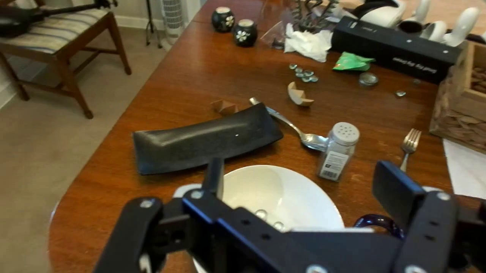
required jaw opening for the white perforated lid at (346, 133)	41 millimetres
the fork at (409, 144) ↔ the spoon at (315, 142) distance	191 millimetres
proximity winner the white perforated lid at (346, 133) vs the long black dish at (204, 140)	The white perforated lid
